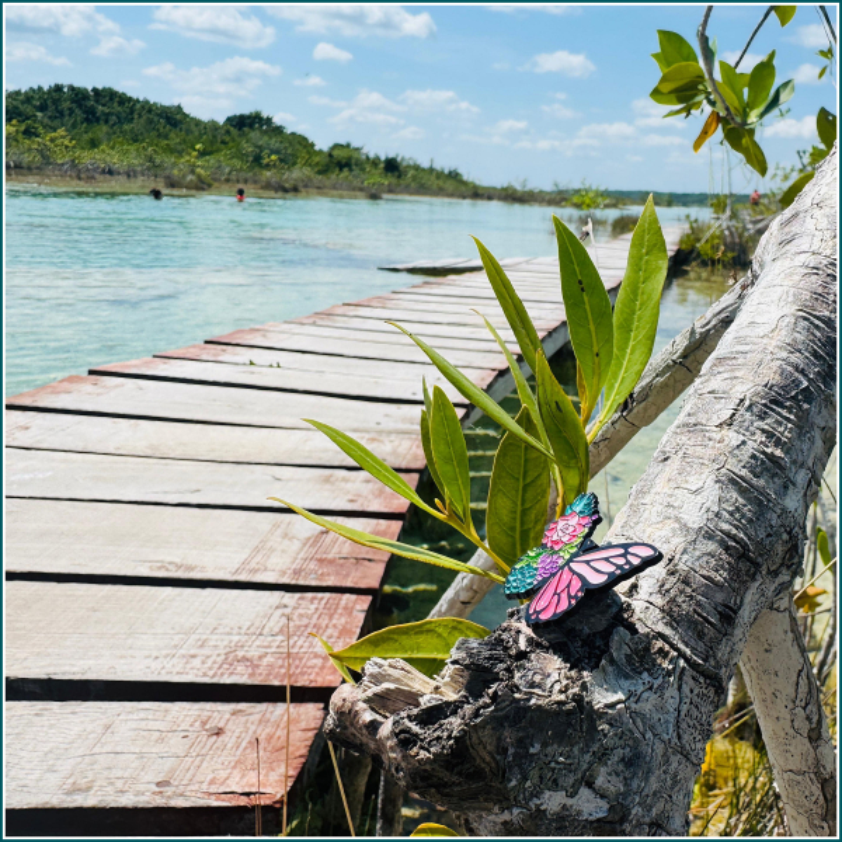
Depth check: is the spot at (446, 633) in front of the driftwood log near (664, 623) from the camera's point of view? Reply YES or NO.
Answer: NO
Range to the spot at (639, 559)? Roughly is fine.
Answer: 55 cm
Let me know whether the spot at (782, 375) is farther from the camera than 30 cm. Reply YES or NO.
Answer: YES
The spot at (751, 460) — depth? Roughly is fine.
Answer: 59 cm
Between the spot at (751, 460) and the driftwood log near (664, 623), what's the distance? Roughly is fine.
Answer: 10 cm
